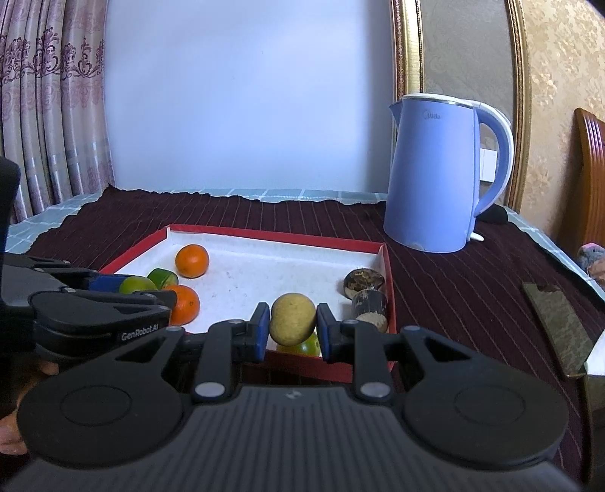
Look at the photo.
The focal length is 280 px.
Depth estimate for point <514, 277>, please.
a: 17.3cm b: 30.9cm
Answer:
b
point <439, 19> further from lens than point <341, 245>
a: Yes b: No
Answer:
a
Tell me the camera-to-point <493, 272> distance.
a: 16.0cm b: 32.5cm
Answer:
b
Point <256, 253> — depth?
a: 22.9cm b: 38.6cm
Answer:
b
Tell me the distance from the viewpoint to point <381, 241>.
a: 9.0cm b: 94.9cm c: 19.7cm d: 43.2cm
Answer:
d
